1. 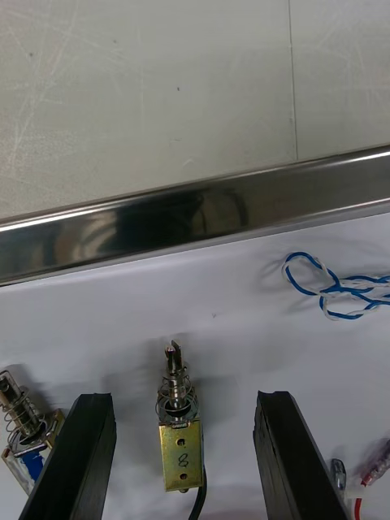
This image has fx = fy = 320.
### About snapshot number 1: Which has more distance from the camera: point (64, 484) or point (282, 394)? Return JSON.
{"result": "point (282, 394)"}

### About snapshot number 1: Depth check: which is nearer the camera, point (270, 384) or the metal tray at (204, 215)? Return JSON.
{"result": "metal tray at (204, 215)"}

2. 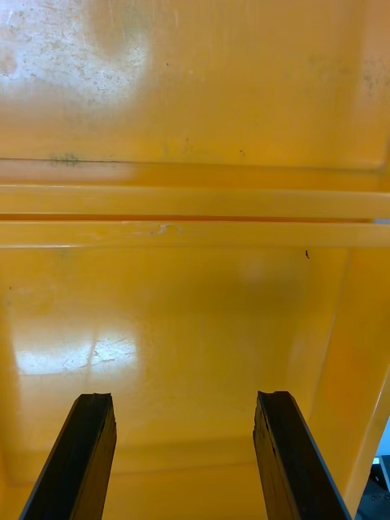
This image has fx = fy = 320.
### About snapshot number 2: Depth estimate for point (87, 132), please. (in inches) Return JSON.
{"result_in": 8.1}

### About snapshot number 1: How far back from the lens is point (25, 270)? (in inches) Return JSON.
{"result_in": 2.5}

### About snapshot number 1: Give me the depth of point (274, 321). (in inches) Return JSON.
{"result_in": 4.3}

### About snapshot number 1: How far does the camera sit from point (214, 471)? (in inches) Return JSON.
{"result_in": 5.0}

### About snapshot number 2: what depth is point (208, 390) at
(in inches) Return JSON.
{"result_in": 11.6}

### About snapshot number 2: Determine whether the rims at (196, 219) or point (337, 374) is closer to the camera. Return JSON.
{"result": "rims at (196, 219)"}

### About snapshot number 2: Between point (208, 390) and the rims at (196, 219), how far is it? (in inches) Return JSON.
{"result_in": 7.6}

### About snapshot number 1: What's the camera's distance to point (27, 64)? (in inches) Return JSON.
{"result_in": 3.2}

